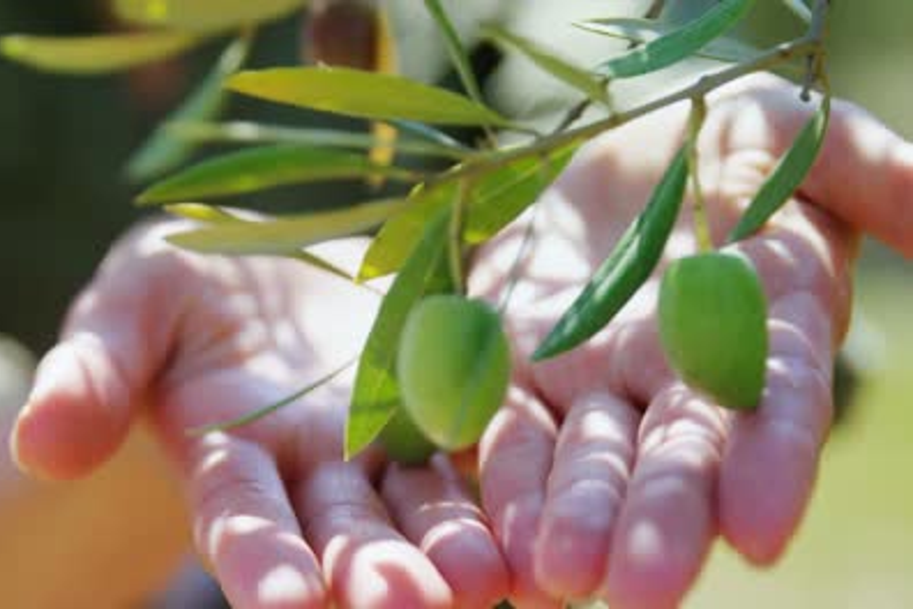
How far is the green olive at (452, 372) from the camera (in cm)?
63.2
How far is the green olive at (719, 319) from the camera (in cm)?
64.8
